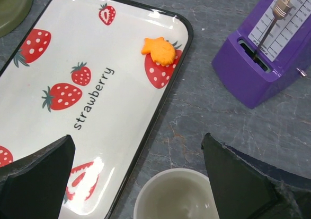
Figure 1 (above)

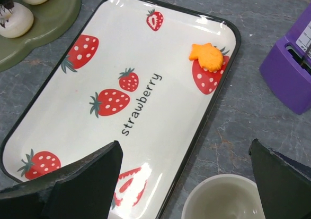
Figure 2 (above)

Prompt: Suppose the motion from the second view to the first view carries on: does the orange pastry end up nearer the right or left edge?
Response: left

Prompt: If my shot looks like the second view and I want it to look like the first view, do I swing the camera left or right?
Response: right

